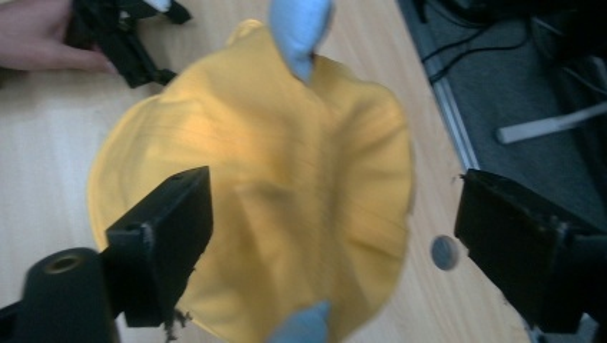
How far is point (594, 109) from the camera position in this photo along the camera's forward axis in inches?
49.95

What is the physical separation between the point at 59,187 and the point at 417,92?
49.4cm

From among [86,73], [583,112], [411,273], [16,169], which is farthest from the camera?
[583,112]

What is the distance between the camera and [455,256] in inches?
17.73

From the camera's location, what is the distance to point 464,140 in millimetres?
1281

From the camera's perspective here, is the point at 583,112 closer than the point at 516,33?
Yes

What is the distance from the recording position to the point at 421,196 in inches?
17.91

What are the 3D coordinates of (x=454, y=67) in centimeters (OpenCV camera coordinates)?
(66.5, -45.4, 135.9)

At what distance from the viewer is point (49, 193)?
1.075 feet

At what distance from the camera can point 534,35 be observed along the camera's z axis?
1.555 m

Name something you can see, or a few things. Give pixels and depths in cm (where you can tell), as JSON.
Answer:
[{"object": "small grey disc", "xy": [445, 253], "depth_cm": 44.8}, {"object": "hat", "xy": [287, 163]}]

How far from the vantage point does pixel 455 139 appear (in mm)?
1271

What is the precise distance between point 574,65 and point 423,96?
162.5cm

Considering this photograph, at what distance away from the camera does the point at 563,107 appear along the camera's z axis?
1.488 meters

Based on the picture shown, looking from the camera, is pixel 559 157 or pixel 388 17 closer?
pixel 388 17

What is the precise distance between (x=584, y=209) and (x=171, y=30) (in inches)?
69.08

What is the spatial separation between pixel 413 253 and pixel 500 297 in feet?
0.512

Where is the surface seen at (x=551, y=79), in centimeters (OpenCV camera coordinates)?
(122.1, -45.2, 151.5)
